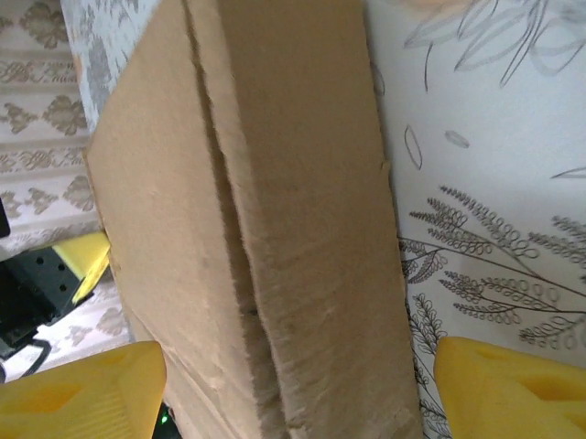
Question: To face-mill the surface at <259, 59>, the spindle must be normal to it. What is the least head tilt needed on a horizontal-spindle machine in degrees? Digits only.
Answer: 1

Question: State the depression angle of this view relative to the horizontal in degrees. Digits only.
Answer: 34

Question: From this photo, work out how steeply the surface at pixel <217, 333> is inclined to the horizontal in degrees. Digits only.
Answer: 3

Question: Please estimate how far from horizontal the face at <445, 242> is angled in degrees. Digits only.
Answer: 0

